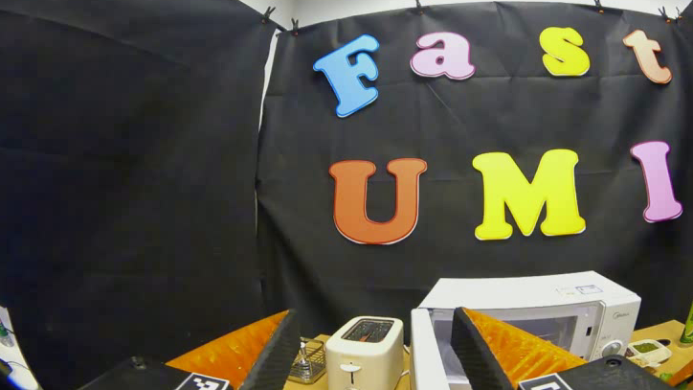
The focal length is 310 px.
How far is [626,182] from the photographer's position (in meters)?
0.620

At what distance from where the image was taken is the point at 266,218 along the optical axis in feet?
3.219

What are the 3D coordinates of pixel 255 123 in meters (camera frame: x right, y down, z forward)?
(-0.321, -0.275, 0.998)

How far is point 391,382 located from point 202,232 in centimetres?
66.0

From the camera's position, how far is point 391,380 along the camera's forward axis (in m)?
0.448

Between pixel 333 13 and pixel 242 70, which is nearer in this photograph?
pixel 242 70

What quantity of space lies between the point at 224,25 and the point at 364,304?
46.03 inches

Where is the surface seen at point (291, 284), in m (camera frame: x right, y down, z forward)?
(-0.180, 0.320, 0.928)

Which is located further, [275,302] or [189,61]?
[275,302]

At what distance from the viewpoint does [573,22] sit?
738 millimetres

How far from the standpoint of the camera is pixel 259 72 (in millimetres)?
1021

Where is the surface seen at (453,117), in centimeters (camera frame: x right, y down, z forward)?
(32.2, -26.9, 86.4)

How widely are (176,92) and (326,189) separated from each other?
0.584 meters

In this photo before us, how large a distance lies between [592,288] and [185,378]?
606 mm

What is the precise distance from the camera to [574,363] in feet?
0.233

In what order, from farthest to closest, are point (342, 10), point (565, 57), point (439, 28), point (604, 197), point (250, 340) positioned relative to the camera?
point (342, 10), point (439, 28), point (565, 57), point (604, 197), point (250, 340)

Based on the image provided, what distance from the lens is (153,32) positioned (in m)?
0.673

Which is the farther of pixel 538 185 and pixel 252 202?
pixel 252 202

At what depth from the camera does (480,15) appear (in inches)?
34.23

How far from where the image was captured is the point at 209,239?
0.826 meters

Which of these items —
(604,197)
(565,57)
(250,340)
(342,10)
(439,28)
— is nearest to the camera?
(250,340)

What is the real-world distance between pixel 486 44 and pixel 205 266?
1.213m

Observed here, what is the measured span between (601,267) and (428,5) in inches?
48.20
